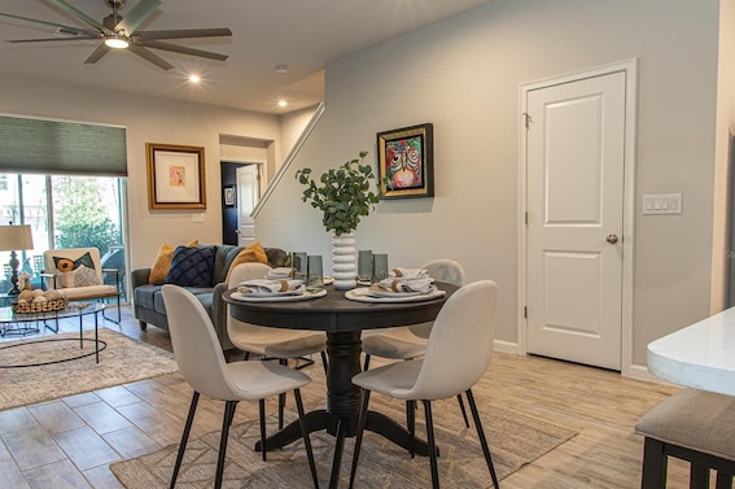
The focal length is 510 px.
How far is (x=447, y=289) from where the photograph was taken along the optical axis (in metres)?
2.37

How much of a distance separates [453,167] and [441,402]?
206 cm

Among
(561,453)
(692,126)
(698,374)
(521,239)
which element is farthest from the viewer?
(521,239)

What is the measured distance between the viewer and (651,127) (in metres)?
3.19

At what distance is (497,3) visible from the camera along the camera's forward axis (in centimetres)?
389

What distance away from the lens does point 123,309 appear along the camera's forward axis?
624 cm

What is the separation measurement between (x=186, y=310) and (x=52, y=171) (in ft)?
17.2

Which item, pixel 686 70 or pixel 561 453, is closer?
pixel 561 453

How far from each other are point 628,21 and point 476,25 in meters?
1.15

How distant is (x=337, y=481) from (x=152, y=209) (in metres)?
5.55

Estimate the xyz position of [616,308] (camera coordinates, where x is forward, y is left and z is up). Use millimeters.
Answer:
(3373, -1636, -419)

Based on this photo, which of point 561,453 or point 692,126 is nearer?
point 561,453

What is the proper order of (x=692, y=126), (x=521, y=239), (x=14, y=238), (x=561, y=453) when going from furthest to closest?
1. (x=14, y=238)
2. (x=521, y=239)
3. (x=692, y=126)
4. (x=561, y=453)

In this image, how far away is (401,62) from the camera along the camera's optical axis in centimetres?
462

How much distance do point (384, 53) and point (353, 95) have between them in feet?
1.70

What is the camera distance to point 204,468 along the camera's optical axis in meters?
2.15

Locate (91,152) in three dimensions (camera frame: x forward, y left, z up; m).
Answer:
(6.10, 3.34, 1.11)

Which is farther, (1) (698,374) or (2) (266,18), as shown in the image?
(2) (266,18)

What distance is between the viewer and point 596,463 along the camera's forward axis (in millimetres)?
2194

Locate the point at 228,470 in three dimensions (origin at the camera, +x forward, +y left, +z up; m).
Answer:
(2.14, 0.59, -0.97)

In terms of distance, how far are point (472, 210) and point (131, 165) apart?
4.54m

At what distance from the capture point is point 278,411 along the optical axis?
2814 mm

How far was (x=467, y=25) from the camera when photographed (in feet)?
13.4
